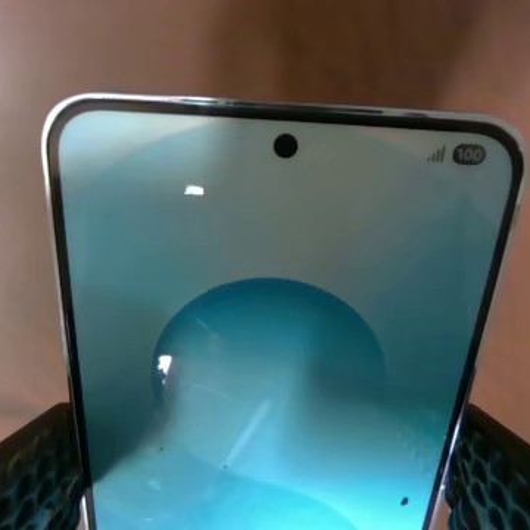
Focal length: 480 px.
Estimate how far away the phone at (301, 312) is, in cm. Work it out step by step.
Actual size ≈ 7.1 cm
Edge pixels: (62, 312), (486, 312)
Apparent size = 486 - 62 = 424 px
Distance = focal length * actual size / apparent size = 480 * 7.1 / 424 = 8.0 cm
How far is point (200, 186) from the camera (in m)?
0.073
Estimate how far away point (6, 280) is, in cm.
20.4
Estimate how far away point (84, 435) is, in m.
0.089
